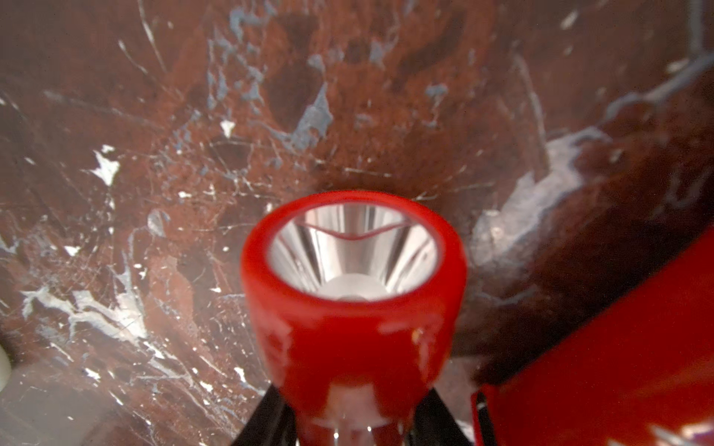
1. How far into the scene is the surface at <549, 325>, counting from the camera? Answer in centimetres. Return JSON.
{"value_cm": 8.2}
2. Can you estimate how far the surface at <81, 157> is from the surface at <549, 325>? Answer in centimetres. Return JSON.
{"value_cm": 16.7}
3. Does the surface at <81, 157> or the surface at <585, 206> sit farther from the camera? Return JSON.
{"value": "surface at <81, 157>"}
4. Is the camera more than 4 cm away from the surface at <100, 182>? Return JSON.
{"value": true}
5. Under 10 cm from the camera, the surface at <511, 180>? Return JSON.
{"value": true}
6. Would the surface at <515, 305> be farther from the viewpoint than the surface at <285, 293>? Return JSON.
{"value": true}
